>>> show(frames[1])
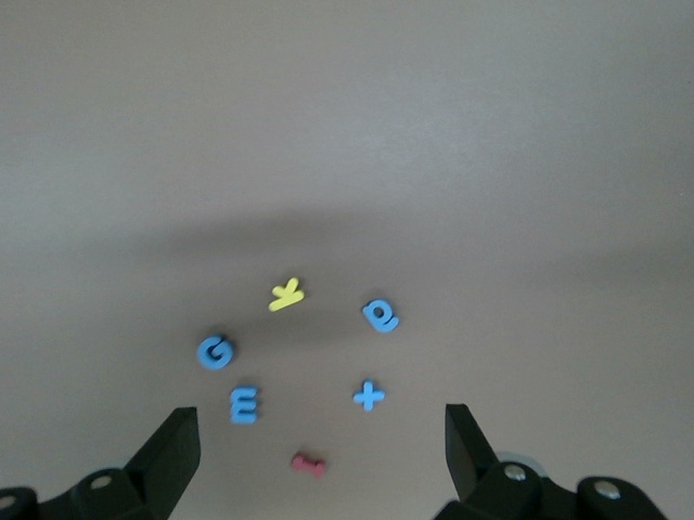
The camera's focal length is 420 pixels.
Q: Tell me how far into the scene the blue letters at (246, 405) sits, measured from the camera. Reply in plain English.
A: That's 41.0 cm.
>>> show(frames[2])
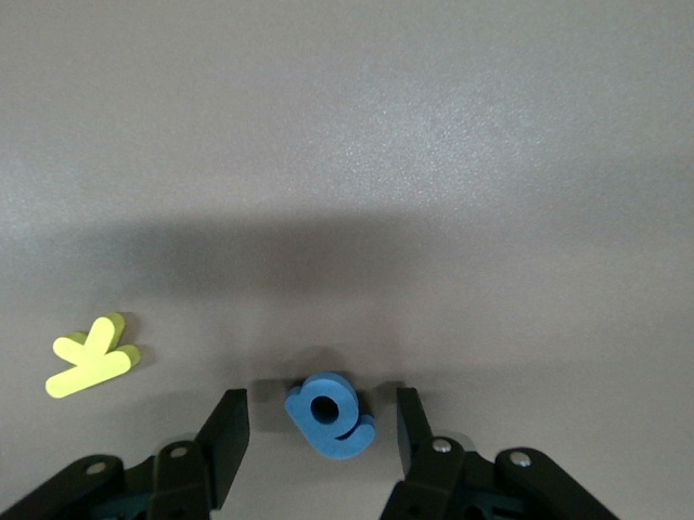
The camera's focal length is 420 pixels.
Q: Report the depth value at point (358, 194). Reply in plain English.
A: The depth is 14.8 cm.
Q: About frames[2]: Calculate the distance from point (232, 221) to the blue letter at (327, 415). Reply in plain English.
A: Around 8.1 cm.
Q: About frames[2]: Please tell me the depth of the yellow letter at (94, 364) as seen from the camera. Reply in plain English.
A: Looks like 14.9 cm.
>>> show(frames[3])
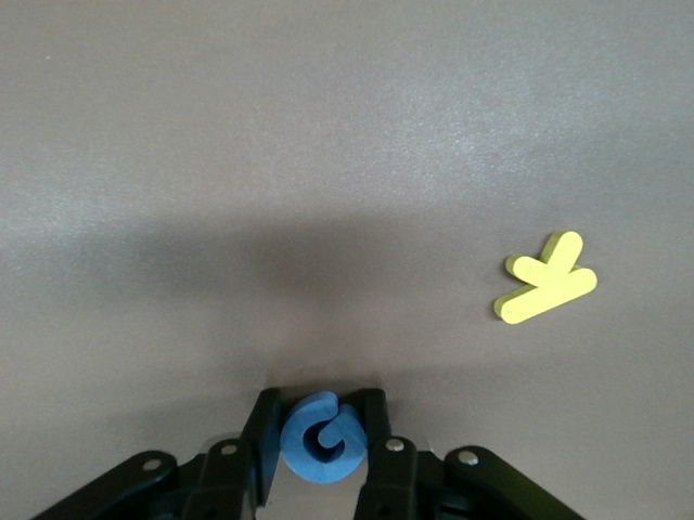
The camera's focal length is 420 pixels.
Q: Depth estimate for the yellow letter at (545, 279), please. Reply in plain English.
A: I'd say 13.9 cm.
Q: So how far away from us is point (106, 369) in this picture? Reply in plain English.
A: The depth is 15.5 cm.
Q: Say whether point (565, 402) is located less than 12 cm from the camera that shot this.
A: No
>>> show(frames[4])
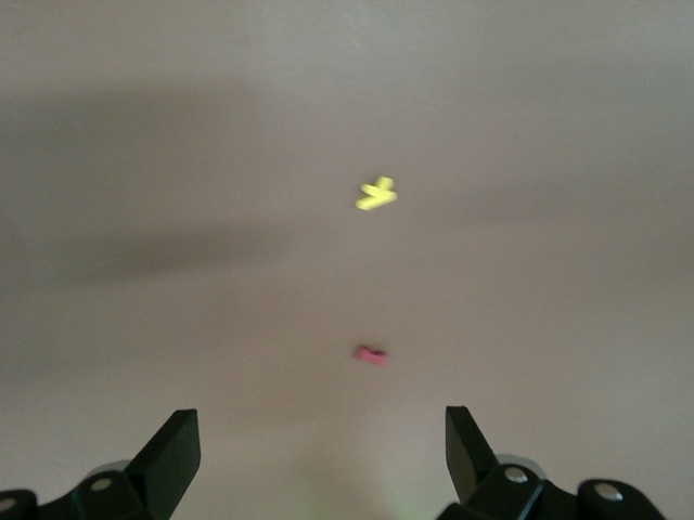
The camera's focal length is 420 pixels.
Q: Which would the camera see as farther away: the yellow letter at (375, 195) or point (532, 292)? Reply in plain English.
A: Point (532, 292), it's more distant.
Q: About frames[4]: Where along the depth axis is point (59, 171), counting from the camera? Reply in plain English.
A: Somewhere near 32.0 cm.
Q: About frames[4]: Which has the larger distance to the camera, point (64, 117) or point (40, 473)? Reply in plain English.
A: It would be point (40, 473).
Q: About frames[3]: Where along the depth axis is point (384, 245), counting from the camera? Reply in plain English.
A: That's 14.6 cm.
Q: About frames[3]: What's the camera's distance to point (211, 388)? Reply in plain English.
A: It's about 15.5 cm away.
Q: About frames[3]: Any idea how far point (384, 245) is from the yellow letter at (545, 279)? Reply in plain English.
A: approx 5.5 cm
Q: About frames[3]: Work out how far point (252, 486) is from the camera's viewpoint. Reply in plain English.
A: It's roughly 11.6 cm from the lens.
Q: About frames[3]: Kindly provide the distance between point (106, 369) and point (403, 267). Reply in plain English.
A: Around 11.6 cm.
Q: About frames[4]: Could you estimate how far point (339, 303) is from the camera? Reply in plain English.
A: Maybe 42.5 cm.
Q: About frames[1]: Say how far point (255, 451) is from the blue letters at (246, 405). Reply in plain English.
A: About 5.5 cm.
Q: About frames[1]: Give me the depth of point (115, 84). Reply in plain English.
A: Somewhere near 35.9 cm.
